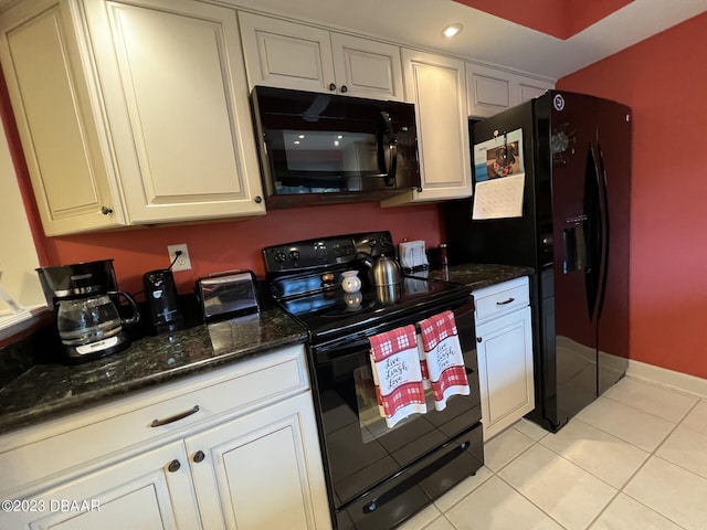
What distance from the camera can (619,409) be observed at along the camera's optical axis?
1.83 m

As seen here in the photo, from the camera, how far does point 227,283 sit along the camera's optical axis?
1.31 metres

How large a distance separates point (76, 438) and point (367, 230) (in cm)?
150

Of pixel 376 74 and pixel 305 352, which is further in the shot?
pixel 376 74

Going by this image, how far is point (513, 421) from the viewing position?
166 centimetres

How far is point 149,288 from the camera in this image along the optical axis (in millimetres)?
1231

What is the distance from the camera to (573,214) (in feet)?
5.22

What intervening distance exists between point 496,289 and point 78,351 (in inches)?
66.9

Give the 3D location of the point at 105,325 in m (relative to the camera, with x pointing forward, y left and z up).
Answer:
(1.03, 0.85, -0.21)

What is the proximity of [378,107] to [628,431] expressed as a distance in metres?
2.17

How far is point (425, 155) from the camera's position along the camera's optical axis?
5.32 ft

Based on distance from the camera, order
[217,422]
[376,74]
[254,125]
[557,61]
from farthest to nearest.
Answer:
1. [557,61]
2. [376,74]
3. [254,125]
4. [217,422]

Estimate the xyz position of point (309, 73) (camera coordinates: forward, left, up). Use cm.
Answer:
(129, 19, 83)

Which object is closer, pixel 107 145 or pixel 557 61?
pixel 107 145

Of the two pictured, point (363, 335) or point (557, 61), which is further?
point (557, 61)

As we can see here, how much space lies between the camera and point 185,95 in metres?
1.11

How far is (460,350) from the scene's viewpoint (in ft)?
4.25

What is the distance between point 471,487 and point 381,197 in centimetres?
154

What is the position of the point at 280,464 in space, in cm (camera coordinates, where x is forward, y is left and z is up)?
(102, 25, -68)

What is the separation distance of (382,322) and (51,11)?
1525 millimetres

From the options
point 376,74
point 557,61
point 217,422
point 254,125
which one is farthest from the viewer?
point 557,61

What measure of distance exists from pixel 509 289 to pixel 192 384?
4.80ft

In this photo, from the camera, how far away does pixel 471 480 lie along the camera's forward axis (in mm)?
1455
